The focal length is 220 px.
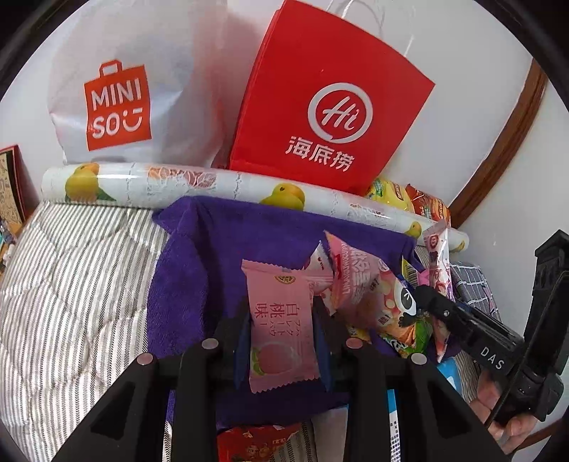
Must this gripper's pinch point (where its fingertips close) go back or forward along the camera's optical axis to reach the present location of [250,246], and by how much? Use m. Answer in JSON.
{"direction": "forward", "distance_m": 0.107}

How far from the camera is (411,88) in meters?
0.19

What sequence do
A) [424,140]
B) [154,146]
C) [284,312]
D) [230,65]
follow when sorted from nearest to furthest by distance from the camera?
[284,312], [154,146], [230,65], [424,140]

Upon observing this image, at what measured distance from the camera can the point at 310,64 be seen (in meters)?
0.17

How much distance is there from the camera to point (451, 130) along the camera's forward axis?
34.9 cm

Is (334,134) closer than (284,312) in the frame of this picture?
No

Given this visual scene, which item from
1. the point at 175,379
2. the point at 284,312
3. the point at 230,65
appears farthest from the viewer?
the point at 230,65

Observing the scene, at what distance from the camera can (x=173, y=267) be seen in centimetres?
15.3

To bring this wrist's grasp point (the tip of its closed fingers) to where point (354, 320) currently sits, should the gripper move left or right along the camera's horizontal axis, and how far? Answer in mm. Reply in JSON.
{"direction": "right", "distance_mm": 54}

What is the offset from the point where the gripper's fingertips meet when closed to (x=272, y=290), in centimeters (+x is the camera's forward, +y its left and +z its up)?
(-2.1, 0.4, 1.3)

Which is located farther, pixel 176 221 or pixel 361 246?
pixel 361 246

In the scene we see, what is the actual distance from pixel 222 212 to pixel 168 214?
2.41 inches

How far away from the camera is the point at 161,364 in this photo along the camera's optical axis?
66 millimetres

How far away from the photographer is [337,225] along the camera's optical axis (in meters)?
0.28

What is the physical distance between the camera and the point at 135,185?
0.19 metres

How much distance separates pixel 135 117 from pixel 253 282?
0.694 ft

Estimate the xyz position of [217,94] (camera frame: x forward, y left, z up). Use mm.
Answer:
(214, 78, 188)

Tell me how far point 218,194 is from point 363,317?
0.598 ft

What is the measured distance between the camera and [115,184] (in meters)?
0.18

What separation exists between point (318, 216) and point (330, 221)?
18mm

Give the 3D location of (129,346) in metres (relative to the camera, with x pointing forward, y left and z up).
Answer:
(0.133, 0.122, -0.081)

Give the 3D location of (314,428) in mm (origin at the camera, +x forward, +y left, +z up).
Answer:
(130, -28, -146)

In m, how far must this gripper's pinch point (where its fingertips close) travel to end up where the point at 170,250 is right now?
0.10

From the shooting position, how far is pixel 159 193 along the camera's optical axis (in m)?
0.20

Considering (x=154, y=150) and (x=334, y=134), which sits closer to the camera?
(x=154, y=150)

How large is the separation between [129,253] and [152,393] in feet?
0.59

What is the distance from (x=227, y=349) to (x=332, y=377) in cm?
4.0
